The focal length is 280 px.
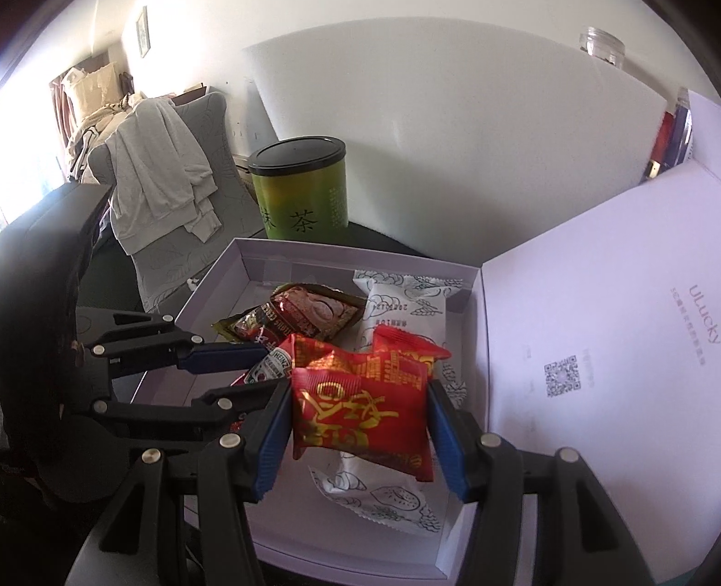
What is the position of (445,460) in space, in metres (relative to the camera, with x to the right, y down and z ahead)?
(0.028, 0.054, 0.077)

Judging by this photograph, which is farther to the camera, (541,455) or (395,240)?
(395,240)

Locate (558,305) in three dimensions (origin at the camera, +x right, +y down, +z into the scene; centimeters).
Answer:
(11.4, 0.5, 13.4)

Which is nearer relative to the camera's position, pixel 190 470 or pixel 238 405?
pixel 190 470

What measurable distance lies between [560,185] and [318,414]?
0.690ft

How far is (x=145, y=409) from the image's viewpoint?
0.085 m

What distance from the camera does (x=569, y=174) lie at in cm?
14.5

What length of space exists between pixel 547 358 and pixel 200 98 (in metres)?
0.969

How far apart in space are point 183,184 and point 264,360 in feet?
2.391

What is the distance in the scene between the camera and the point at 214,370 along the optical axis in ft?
0.487

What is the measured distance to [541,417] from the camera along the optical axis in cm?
10.6

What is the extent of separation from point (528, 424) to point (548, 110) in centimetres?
18.8

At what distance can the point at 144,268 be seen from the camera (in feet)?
2.065

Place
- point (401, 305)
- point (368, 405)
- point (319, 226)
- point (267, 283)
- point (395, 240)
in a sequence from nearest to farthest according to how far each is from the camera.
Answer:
point (368, 405)
point (401, 305)
point (319, 226)
point (267, 283)
point (395, 240)

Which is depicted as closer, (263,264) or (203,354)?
(203,354)

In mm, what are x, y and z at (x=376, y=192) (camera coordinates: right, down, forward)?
(16, -102, 272)

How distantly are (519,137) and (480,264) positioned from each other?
0.133 metres

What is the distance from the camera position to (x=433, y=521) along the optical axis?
11.5cm

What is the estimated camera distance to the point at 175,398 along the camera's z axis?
0.178 metres

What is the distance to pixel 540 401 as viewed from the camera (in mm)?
112

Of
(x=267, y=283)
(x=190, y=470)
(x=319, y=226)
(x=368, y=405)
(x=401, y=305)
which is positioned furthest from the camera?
(x=267, y=283)

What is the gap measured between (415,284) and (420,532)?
0.174 m

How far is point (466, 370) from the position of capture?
0.181 metres
